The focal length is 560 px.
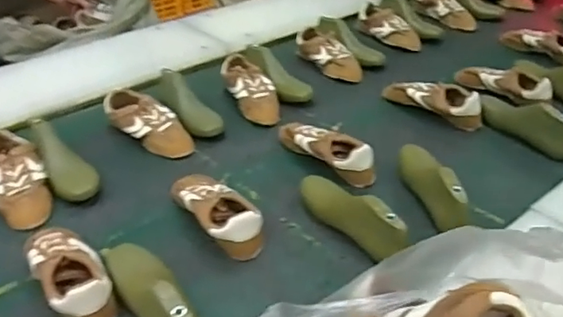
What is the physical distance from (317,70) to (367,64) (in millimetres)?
136

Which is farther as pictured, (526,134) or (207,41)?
(207,41)

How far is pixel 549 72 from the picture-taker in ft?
4.326

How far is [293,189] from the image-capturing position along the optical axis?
1.012 metres

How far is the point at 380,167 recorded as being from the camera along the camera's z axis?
41.40 inches

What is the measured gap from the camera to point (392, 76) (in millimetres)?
1415

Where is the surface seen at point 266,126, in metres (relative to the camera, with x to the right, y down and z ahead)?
(-0.032, -0.070, 1.212)

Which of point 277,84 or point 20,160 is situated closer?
point 20,160

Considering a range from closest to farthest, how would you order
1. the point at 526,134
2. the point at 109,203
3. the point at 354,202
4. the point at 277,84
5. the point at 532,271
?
1. the point at 532,271
2. the point at 354,202
3. the point at 109,203
4. the point at 526,134
5. the point at 277,84

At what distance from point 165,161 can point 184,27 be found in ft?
1.874

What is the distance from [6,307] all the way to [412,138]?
30.59 inches

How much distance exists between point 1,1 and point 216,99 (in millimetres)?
867

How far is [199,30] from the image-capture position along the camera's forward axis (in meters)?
1.525

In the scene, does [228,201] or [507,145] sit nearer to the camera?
[228,201]

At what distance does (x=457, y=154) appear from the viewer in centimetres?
110.3

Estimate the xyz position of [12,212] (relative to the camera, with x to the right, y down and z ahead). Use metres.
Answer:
(-0.457, 0.091, 0.943)

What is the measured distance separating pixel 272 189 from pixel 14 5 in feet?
3.987

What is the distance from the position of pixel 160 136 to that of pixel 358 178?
403mm

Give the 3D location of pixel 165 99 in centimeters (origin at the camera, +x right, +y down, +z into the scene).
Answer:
(-25.6, -13.0, 122.2)

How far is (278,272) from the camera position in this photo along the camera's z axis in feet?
2.818

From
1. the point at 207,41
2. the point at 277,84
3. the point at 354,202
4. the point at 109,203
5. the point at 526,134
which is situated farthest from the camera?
the point at 207,41

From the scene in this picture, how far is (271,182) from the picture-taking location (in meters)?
1.032

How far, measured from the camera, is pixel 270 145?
1153 mm
